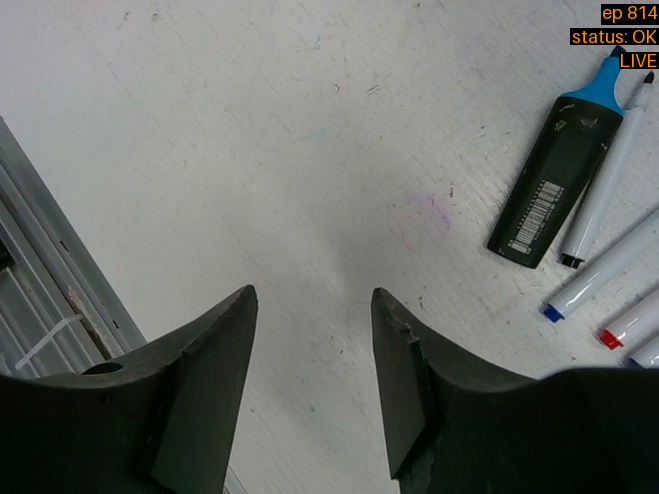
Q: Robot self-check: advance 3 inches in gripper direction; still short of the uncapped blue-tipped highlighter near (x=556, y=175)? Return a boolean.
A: False
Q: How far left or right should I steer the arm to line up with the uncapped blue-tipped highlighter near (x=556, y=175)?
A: Right by 4 inches.
